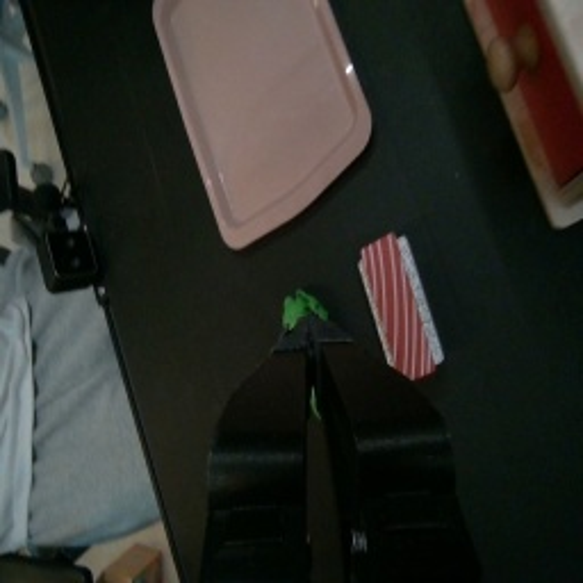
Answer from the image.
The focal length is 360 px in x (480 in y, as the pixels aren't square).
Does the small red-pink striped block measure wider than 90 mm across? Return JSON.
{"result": false}

